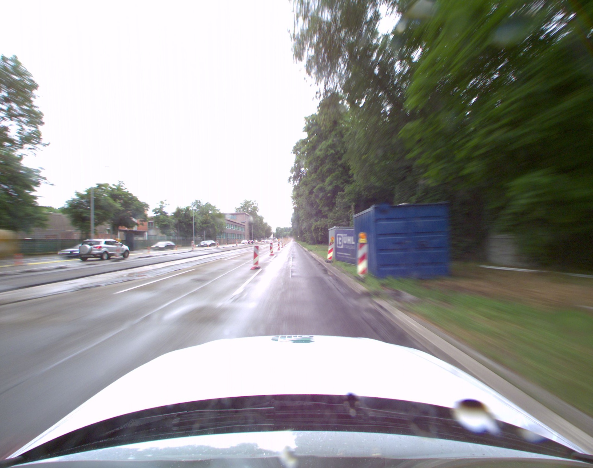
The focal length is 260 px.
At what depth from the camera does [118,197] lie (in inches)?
1586

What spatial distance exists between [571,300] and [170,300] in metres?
8.64

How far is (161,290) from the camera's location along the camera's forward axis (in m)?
7.83

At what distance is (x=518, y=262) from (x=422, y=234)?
432 centimetres

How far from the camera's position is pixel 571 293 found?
5.63 m

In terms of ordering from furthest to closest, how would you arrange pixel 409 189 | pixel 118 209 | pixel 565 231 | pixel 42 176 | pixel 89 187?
pixel 118 209
pixel 89 187
pixel 42 176
pixel 409 189
pixel 565 231

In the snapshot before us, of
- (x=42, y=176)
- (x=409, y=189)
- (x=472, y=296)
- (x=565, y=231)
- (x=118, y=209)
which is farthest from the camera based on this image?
(x=118, y=209)

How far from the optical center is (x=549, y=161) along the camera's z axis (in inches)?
291

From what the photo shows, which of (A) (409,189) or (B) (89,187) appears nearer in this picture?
(A) (409,189)

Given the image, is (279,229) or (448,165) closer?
(448,165)

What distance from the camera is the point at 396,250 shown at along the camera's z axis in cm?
780

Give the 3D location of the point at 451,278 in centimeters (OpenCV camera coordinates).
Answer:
(479, 137, 816)

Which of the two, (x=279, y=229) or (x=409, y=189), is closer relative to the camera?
(x=409, y=189)

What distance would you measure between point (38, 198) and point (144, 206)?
18.1 m

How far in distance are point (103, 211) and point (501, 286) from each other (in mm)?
41224

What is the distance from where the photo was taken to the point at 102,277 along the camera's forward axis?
10518 mm

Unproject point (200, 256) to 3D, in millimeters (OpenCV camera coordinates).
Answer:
(-8678, 2035, 22914)

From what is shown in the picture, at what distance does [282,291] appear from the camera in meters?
7.48

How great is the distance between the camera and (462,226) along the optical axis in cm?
1169

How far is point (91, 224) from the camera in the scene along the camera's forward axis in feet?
97.5

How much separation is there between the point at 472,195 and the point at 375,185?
24.5ft

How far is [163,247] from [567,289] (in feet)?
142

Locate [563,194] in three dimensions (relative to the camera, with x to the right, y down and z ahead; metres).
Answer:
(5.79, -0.84, 5.82)
